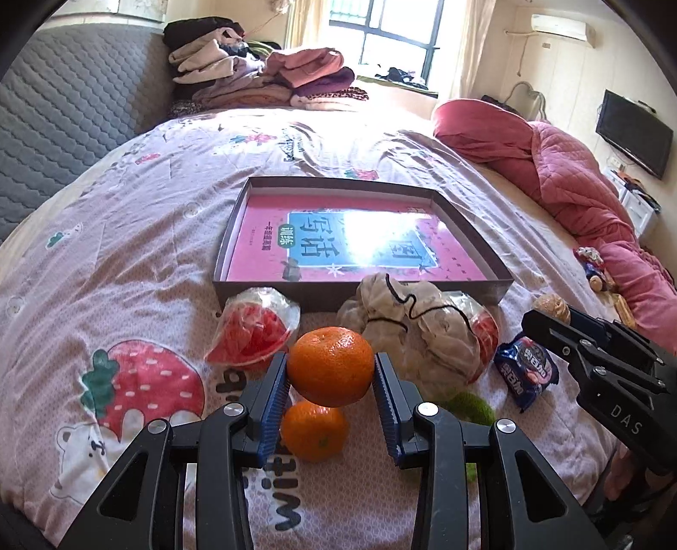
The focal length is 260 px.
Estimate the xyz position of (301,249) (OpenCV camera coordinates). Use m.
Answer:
(-0.040, -0.027, 0.282)

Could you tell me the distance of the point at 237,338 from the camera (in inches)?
5.75

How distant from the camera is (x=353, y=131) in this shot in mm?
703

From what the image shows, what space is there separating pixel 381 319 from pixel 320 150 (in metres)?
0.499

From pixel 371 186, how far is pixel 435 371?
316mm

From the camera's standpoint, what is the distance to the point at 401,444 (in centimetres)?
6.1

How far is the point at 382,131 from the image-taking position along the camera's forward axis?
76.7 cm

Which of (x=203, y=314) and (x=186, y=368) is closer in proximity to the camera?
(x=186, y=368)

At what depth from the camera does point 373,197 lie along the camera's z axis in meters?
0.403

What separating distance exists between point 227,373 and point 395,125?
40.65 inches

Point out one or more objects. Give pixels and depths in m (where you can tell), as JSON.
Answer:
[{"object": "pink quilt", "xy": [573, 177]}, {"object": "shallow brown box", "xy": [494, 293], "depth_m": 0.253}, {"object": "beige drawstring bag", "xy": [411, 329], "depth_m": 0.154}, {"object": "pink book", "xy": [338, 243], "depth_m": 0.299}, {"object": "green fuzzy ring", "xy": [471, 408]}, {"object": "blue cookie packet", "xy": [526, 368], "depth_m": 0.179}]

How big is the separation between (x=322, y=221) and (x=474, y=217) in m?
0.279

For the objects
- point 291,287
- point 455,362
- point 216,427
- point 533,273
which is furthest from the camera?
point 533,273

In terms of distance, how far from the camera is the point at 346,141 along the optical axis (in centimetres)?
61.9

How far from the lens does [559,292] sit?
0.311 meters

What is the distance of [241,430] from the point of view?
6.5 centimetres

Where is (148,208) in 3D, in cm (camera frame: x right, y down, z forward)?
(-28.1, -10.4, 30.9)

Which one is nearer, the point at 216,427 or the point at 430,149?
the point at 216,427
